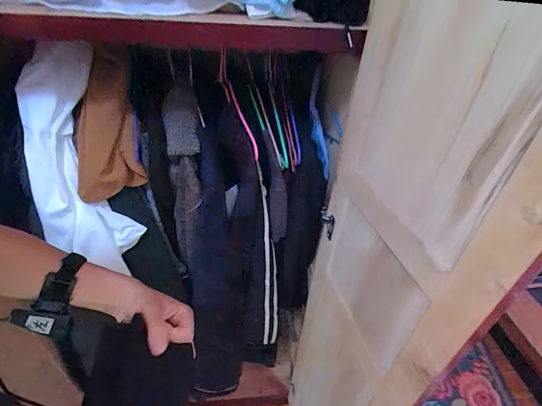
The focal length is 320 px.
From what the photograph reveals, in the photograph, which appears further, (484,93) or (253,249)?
(253,249)

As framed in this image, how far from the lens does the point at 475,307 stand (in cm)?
32.6

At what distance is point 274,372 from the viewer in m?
1.222

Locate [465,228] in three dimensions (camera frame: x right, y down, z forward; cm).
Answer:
(20.4, 2.6, 33.1)

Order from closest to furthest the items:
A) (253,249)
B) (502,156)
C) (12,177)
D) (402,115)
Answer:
1. (502,156)
2. (402,115)
3. (12,177)
4. (253,249)

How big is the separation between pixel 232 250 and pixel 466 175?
52.3 cm

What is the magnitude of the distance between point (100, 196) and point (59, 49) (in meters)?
0.264

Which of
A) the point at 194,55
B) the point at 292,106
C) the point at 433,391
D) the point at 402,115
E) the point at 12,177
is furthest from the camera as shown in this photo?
the point at 433,391

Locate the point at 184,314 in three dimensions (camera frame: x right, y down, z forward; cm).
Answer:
(-12.1, 15.7, 44.2)

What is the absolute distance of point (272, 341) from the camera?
889 millimetres

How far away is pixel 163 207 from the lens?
69.8 cm

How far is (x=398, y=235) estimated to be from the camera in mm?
428

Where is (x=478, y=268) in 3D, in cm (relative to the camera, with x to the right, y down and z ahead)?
(20.7, 6.5, 31.5)

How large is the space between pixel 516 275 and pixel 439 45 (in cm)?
25.6

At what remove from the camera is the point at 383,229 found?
45.4 cm

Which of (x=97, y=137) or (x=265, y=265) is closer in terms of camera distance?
(x=97, y=137)

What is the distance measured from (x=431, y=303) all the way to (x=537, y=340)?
1319 millimetres

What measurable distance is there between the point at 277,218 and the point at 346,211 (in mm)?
224

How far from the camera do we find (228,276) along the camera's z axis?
0.780 metres

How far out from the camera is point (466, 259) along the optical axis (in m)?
0.329

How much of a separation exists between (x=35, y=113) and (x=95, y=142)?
0.100 m

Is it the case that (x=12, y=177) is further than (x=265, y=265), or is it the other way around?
(x=265, y=265)

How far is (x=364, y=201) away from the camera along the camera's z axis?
513 mm
